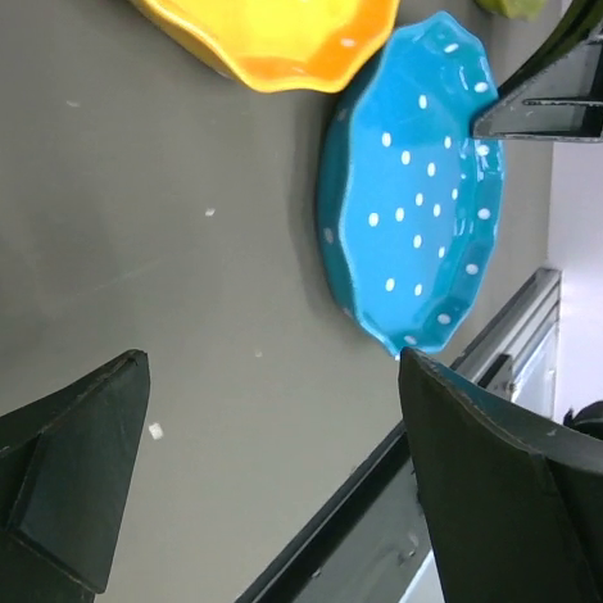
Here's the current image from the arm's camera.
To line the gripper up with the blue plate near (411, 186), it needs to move 3 inches to the right.
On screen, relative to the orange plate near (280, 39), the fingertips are lower.
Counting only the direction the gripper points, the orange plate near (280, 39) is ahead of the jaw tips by 5 inches.
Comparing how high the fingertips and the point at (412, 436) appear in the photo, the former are higher.
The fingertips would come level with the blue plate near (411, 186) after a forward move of 7 inches.
